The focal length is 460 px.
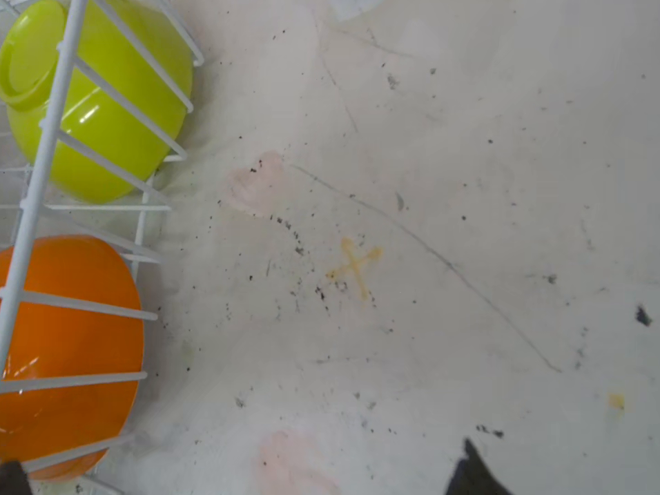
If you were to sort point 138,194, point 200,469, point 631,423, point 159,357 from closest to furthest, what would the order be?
point 631,423, point 200,469, point 159,357, point 138,194

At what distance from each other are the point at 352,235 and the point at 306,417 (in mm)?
76

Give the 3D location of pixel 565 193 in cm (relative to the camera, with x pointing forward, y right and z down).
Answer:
(18.8, 8.2, -1.9)

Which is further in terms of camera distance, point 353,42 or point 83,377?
point 353,42

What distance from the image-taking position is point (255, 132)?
0.243 m

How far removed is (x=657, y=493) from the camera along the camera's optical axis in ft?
0.539

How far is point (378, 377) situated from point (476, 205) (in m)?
0.075

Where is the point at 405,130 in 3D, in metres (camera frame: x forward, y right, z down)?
(0.213, 0.031, -0.048)

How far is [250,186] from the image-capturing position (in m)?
0.237

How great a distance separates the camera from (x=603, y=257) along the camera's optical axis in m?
0.180

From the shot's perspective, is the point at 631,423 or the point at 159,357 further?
the point at 159,357

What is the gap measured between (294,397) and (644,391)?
0.120 m

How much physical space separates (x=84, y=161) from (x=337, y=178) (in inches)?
4.95

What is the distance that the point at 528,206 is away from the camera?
191 mm

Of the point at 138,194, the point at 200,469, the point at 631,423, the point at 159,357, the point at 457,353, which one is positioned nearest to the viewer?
the point at 631,423

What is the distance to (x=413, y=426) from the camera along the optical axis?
18.9 cm

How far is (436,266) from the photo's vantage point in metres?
0.198

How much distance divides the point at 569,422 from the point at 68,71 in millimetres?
196

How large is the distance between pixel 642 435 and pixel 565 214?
0.224ft

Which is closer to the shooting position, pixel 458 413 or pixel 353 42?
pixel 458 413

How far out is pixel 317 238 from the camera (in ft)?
0.714

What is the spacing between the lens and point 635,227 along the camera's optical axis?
0.179m

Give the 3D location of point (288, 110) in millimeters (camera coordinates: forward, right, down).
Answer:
(238, -23, -66)
